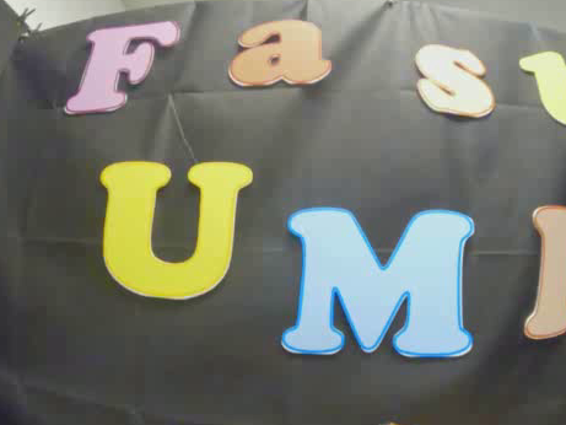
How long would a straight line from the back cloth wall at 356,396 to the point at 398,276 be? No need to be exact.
30cm
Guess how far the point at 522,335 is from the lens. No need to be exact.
73cm
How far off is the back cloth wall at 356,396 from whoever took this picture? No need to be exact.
72cm
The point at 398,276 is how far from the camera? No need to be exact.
77cm
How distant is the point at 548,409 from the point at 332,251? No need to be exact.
72cm
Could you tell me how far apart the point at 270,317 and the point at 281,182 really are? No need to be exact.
32cm
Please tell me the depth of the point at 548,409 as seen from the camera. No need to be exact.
69cm
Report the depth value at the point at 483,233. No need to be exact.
78cm
